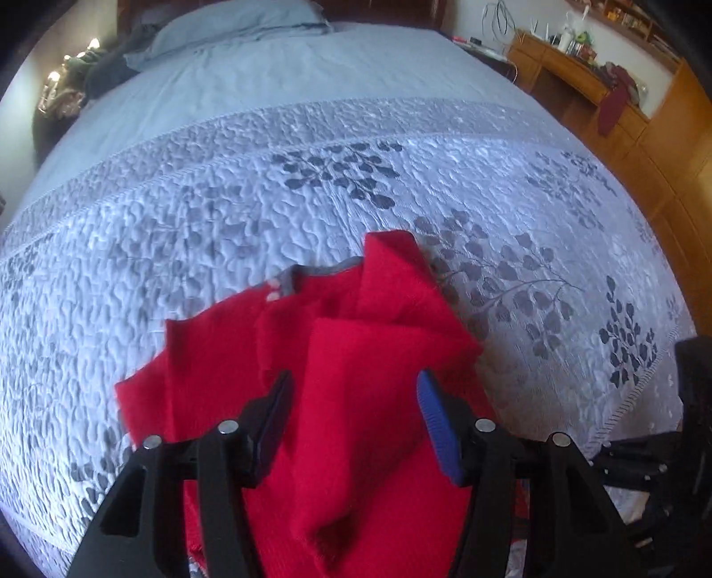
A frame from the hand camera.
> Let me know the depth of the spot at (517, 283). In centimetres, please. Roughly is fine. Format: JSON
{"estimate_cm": 27}
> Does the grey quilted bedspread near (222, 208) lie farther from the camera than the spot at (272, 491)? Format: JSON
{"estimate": true}
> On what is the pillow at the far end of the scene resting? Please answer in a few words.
On the bed.
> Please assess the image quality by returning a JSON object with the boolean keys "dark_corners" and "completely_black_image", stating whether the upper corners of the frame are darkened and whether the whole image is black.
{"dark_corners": true, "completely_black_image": false}
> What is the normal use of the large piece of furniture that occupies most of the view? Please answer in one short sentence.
It is normally used for sleeping or resting.
